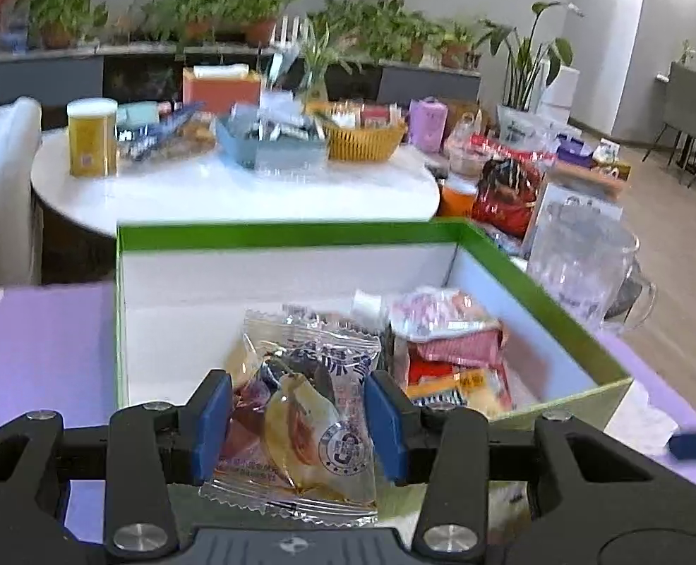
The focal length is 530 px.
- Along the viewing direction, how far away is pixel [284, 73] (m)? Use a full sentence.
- Seen from the camera, pixel [284, 73] lies at a depth of 1.226 m.
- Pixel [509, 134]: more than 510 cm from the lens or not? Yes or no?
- No
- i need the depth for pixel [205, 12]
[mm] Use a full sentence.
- The distance from the camera to pixel [205, 12] is 2091 mm.
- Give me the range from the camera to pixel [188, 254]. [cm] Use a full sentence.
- Looking through the camera, pixel [188, 254] is about 36.0 cm away.
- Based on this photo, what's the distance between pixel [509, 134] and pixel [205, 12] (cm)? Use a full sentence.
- Pixel [205, 12] lies at a distance from pixel [509, 134] of about 174.0 cm.
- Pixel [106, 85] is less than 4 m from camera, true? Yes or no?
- Yes
